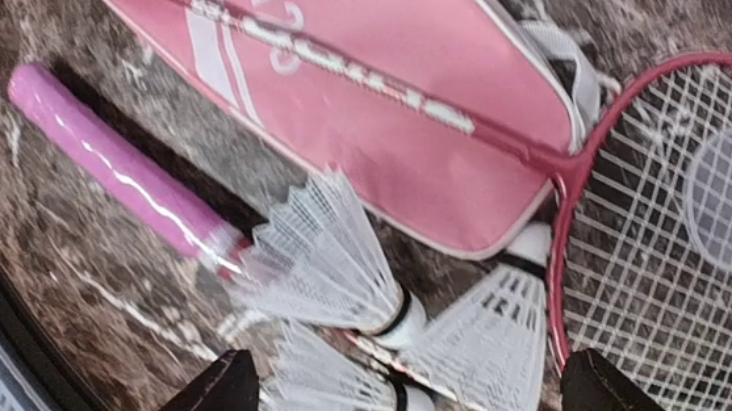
Is the feather shuttlecock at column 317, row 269 offset to the right relative to the end effector? Return JSON.
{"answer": false}
Say the robot moves its gripper 10 cm forward in the direction it's pointing. Would the fingertips end up short of where they'd be level with the feather shuttlecock? Return JSON.
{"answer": false}
